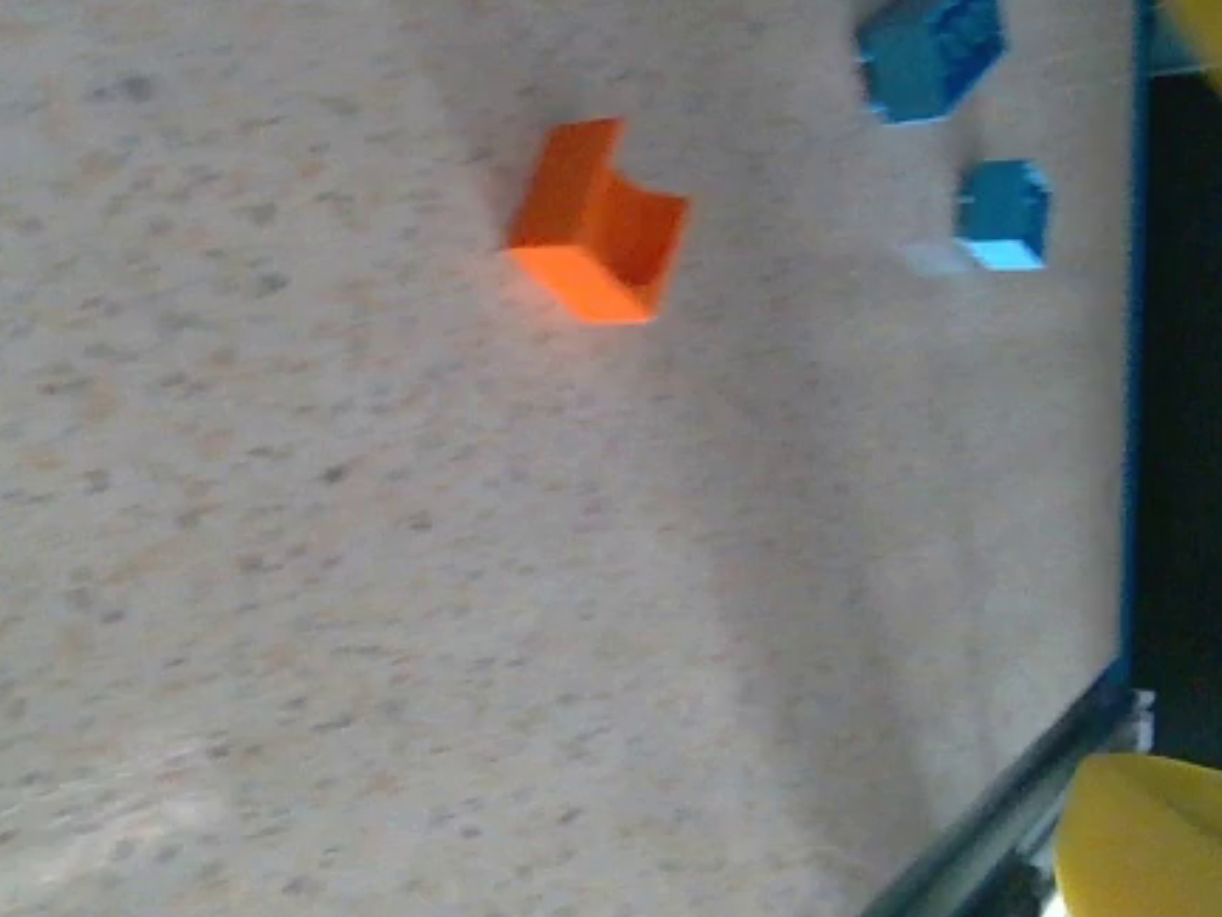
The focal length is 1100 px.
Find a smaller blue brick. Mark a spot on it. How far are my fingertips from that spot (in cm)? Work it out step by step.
Where the fingertips would meet: pixel (514, 808), depth ≈ 9.3 cm
Smaller blue brick: pixel (1003, 210), depth ≈ 40.1 cm
Forward = object depth - fingertip depth = 40.1 - 9.3 = 30.8 cm
Right of the fingertips ≈ 18.3 cm
Down from the fingertips ≈ -10.6 cm
Distance = √(forward² + right² + down²) = √(30.8² + 18.3² + (-10.6)²) = 37.4 cm
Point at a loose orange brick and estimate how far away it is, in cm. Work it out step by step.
Position in the image: (599, 224)
Edge pixels: (526, 195), (678, 249)
Apparent size = √((678 - 526)² + (249 - 195)²) = 161 px
Real size ≈ 3.6 cm
Distance from the camera = focal length × real size / apparent size = 1100 × 3.6 / 161 = 24.6 cm
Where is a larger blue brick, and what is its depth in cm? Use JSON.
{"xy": [929, 40], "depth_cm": 32.6}
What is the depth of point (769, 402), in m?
0.314
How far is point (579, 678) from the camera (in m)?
0.257
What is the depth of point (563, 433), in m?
0.248
